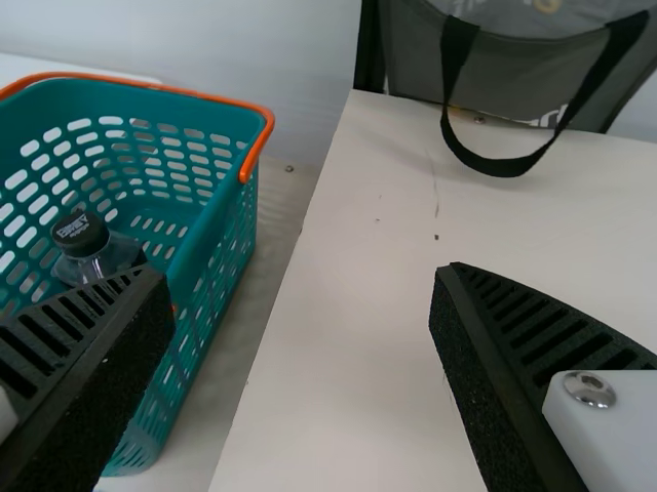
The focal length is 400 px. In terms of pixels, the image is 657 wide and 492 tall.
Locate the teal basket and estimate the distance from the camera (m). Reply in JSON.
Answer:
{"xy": [217, 215], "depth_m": 0.319}

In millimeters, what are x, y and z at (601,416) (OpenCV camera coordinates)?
(41, 27, 60)

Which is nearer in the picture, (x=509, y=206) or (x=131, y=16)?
(x=509, y=206)

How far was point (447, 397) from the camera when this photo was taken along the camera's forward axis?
11.56 inches

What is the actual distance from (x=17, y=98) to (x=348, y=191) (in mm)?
341

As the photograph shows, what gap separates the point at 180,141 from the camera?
19.02 inches

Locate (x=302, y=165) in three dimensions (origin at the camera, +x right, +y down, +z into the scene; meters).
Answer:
(-0.042, -0.119, 0.644)

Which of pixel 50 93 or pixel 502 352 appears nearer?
pixel 502 352

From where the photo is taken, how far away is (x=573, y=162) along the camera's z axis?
0.46 m

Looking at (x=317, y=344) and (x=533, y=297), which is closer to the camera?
(x=533, y=297)

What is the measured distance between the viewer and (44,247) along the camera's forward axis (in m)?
0.45

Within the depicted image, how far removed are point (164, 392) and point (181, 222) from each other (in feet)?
0.90

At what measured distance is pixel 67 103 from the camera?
1.438ft

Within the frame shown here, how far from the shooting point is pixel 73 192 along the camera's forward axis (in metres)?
0.48

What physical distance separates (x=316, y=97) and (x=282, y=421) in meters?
0.61

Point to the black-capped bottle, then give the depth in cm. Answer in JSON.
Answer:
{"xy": [98, 259], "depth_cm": 34.9}

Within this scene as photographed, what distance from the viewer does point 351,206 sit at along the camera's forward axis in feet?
1.32

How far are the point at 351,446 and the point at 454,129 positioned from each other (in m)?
0.38

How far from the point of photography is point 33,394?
71 millimetres
